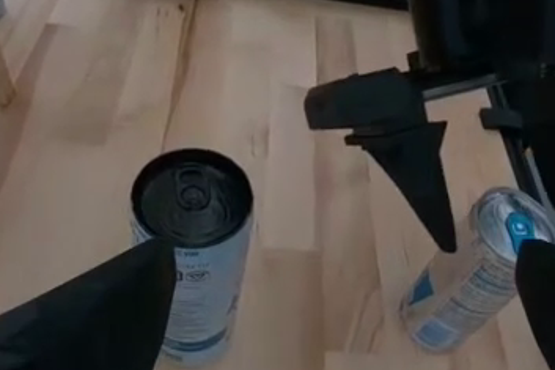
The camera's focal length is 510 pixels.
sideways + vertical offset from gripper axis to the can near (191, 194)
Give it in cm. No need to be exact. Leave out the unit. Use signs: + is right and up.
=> [-7, -3]
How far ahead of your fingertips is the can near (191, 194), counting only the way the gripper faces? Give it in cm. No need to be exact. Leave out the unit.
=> 12
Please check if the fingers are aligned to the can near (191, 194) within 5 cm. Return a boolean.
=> false
